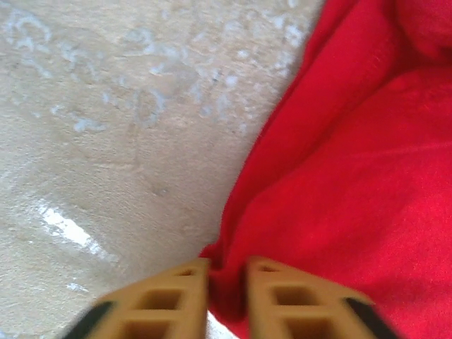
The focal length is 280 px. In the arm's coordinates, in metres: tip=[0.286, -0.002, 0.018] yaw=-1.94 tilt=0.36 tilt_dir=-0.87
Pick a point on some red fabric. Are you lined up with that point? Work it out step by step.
Red fabric: at (339, 177)
Spot straight below the gripper: (225, 268)
Error right in the picture ≈ 0.040 m
Error up in the picture ≈ 0.030 m
Picture right, in the arm's axes = (cos(yaw), sin(yaw)) = (cos(-1.94), sin(-1.94)) = (-0.361, -0.933)
Picture up, in the arm's axes = (-sin(yaw), cos(yaw)) = (0.933, -0.361)
Move = error right × picture right + error up × picture up = 0.040 × (-0.361, -0.933) + 0.030 × (0.933, -0.361) = (0.014, -0.048) m
Target = tip + move = (0.286, -0.002) + (0.014, -0.048) = (0.300, -0.050) m
Length of the move = √(0.014² + (-0.048)²) = 0.050 m
Lined up (within 0.02 m)? 0.050 ≥ 0.02, so no
